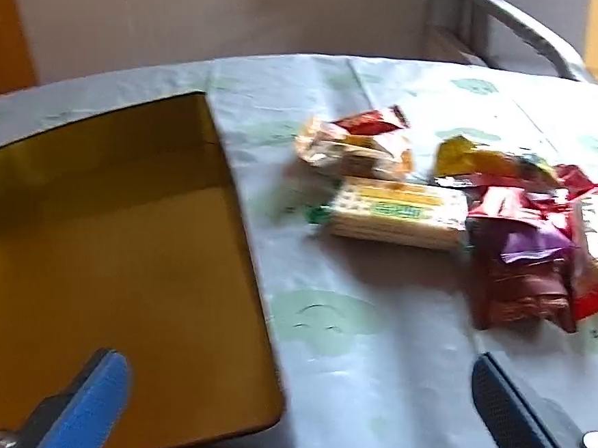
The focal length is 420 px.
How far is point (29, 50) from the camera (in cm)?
118.6
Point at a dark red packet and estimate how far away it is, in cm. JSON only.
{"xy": [520, 299], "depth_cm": 21.9}
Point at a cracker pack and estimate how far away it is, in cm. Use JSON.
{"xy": [398, 210], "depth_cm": 26.5}
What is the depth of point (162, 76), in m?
0.469
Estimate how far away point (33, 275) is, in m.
0.260
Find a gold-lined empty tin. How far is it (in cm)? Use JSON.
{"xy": [83, 271], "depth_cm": 26.2}
